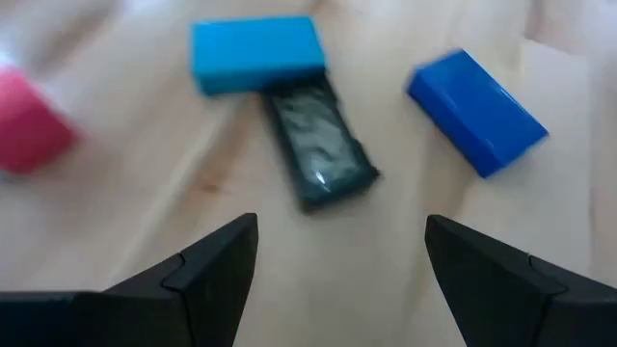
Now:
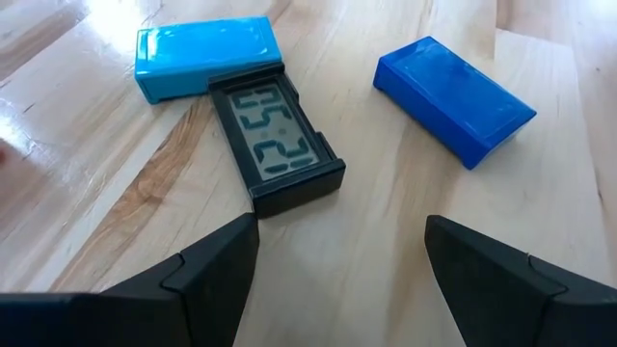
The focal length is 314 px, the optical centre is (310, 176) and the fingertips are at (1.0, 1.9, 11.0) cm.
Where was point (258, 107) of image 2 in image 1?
[305, 112]
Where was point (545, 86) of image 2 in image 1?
[561, 101]
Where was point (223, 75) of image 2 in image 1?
[274, 80]
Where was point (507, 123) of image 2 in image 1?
[521, 140]
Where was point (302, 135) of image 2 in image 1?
[343, 143]
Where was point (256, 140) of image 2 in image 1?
[303, 143]
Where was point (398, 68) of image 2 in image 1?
[432, 82]
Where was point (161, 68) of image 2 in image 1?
[219, 68]
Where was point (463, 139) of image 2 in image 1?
[480, 151]
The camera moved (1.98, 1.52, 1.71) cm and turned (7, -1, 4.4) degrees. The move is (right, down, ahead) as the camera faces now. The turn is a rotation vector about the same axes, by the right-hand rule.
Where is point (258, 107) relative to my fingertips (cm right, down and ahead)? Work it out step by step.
Same point in image 1: (305, 112)
Lens distortion: small
Without the rotation = (305, 112) rotated by (-7, 1, -4.4) degrees = (307, 152)
Parallax in x = 307 - 258 = 49 px
Pixels from centre = 307 - 310 = -3 px
Depth = (focal length · move right - pixels from centre · move ahead) / parallax = (314 · 1.98 - (-3) · 1.71) / 49 = (621.72 - (-5.13)) / 49 = 626.85 / 49 = 12.8 cm
Right of the camera = (x - centre x) · depth / focal length = (258 - 310) · 12.8 / 314 = -2.1 cm
Down from the camera = (y - centre y) · depth / focal length = (107 - 176) · 12.8 / 314 = -2.8 cm
Offset = (right, down, depth) - fingertips = (-2.1, -2.8, 12.8) - (1.0, 1.9, 11.0) = (-3.1, -4.7, 1.8) cm
Between the fingers? no
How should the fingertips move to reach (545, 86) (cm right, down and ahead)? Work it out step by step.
Same point in image 1: (561, 101)
Lens distortion: small
Without the rotation = (561, 101) rotated by (-7, 1, -4.4) degrees = (559, 121)
Parallax in y = 121 - 86 = 35 px
Pixels from centre = 121 - 176 = -55 px
Depth = (focal length · move down - pixels from centre · move ahead) / parallax = (314 · 1.52 - (-55) · 1.71) / 35 = (477.28 - (-94.05)) / 35 = 571.33 / 35 = 16.3 cm
Right of the camera ≈ 12.4 cm
Down from the camera ≈ -4.8 cm
Offset = (right, down, depth) - fingertips = (12.4, -4.8, 16.3) - (1.0, 1.9, 11.0) = (11.4, -6.7, 5.3) cm
Between the fingers? no
